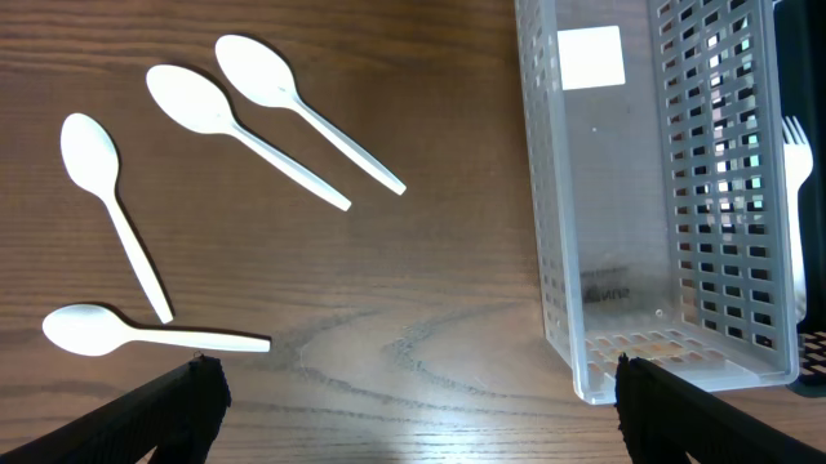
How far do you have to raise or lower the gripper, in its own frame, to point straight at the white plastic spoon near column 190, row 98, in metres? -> The gripper should go 0.03 metres up.
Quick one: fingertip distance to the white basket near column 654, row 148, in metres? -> approx 0.31 metres
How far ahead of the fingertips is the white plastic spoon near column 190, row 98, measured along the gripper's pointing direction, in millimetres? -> 246 millimetres or so.
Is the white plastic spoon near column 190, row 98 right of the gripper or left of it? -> The white plastic spoon near column 190, row 98? left.
